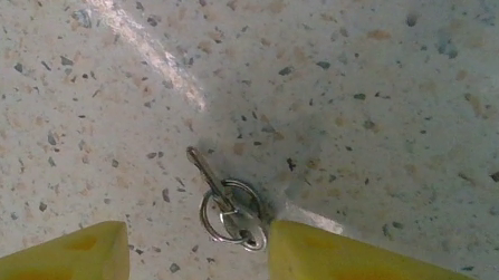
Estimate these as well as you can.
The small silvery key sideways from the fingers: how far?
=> Right 1.1 cm
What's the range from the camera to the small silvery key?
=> Approx. 11.0 cm
